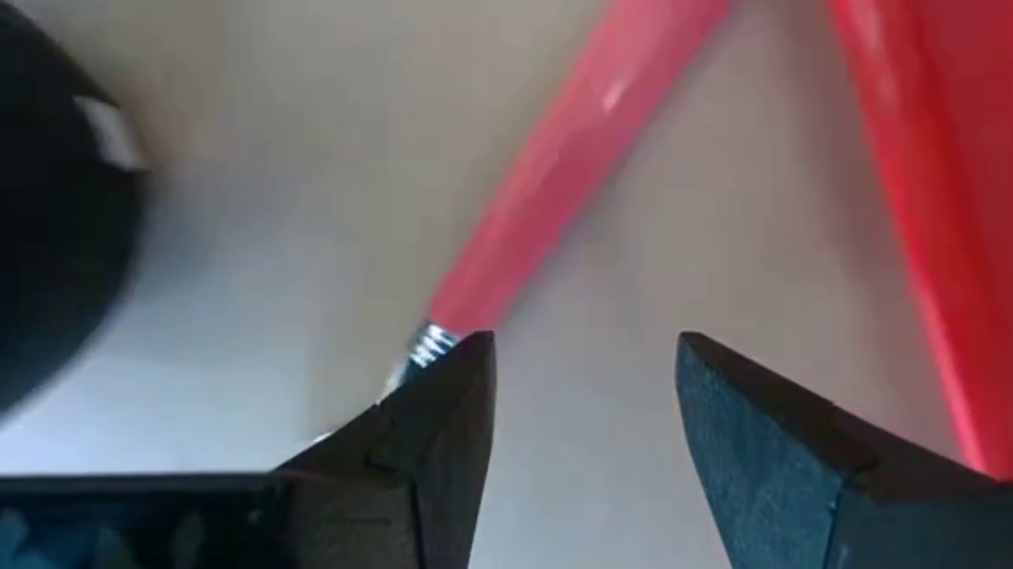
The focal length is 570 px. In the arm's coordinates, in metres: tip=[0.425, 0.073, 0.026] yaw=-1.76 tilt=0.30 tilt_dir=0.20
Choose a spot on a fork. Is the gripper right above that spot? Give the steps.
Fork: at (584, 147)
Where the gripper would land: (592, 326)
Offset right in the picture ≈ -0.002 m
Offset up in the picture ≈ 0.042 m
Picture right, in the arm's axes = (cos(yaw), sin(yaw)) = (cos(-1.76), sin(-1.76)) = (-0.188, -0.982)
Picture up, in the arm's axes = (-sin(yaw), cos(yaw)) = (0.982, -0.188)
Move = offset right × picture right + offset up × picture up = -0.002 × (-0.188, -0.982) + 0.042 × (0.982, -0.188) = (0.042, -0.006) m
New position = tip + move = (0.425, 0.073) + (0.042, -0.006) = (0.467, 0.067) m
Length of the move = √(0.042² + (-0.006)²) = 0.042 m
Lined up (within 0.02 m)? 0.042 ≥ 0.02, so no
